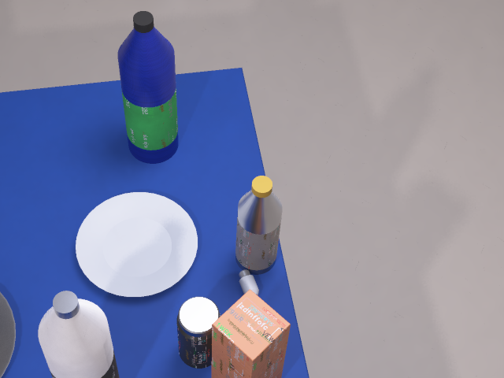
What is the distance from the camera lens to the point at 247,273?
1452mm

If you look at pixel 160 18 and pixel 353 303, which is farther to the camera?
pixel 160 18

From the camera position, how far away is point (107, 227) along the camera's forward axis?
150.4cm

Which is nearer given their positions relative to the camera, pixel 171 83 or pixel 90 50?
pixel 171 83

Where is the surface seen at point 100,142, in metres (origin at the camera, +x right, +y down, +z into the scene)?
(-0.266, -0.081, 1.607)

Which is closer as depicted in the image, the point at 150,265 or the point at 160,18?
the point at 150,265

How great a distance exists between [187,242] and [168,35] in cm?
132.9

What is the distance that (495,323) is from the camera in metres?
2.22

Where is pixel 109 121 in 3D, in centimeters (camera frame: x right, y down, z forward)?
(-25.4, -12.0, 163.4)

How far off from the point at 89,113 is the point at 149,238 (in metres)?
0.29

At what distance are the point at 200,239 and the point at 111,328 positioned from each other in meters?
0.21

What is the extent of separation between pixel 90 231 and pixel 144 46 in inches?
12.77

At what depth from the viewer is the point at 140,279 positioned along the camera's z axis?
57.18 inches

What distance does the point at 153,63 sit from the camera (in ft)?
4.55

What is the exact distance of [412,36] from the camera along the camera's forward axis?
273.1cm

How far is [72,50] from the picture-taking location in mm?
2648

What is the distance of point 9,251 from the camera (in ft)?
4.85
